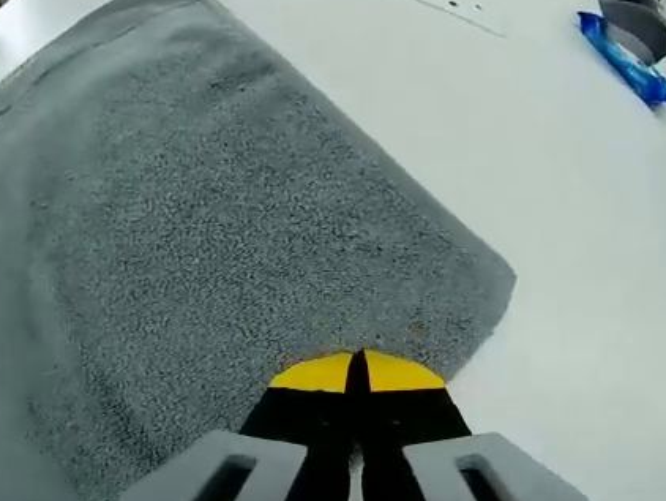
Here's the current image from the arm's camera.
A string stretched from the towel @ x=174, y=201 to pixel x=363, y=24 would measure 191 millimeters.
A string stretched from pixel x=207, y=261 to pixel x=452, y=19 would measure 281 millimeters.
A string stretched from pixel x=253, y=57 to pixel x=463, y=425 would measure 192 millimeters.
